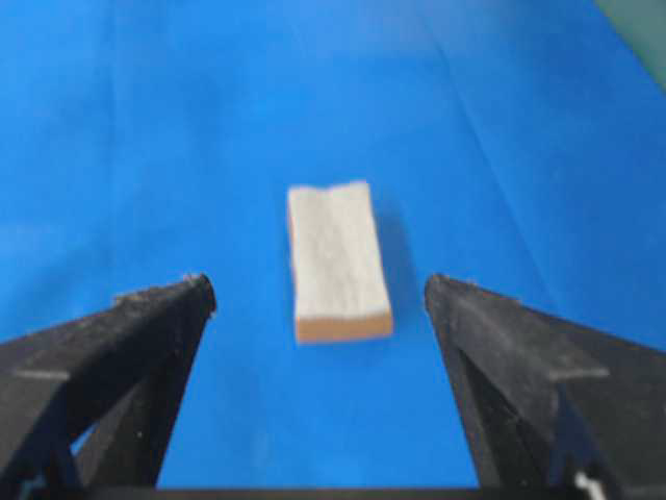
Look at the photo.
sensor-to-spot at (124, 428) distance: 4.8 inches
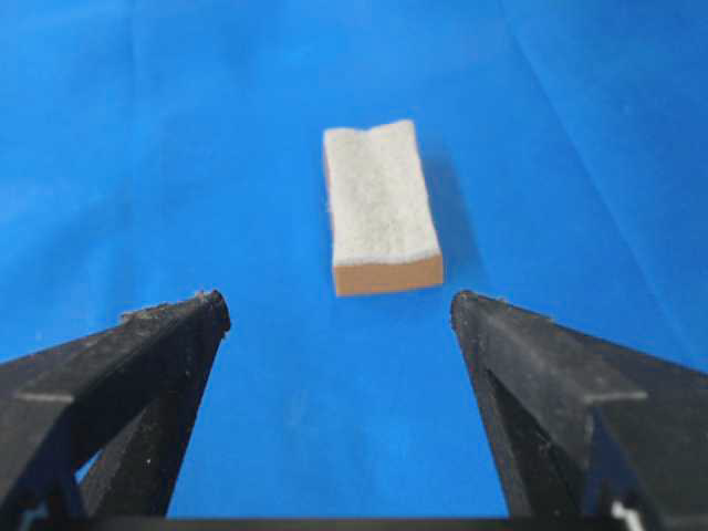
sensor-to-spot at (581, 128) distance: 17.7 inches
